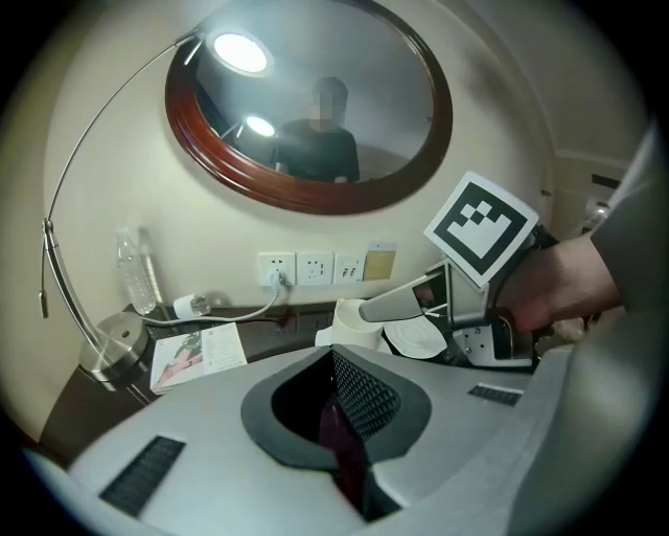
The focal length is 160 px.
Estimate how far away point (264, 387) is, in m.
0.06
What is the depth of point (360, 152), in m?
0.32
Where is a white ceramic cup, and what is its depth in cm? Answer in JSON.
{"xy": [349, 328], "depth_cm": 21.6}
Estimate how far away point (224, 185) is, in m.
0.28
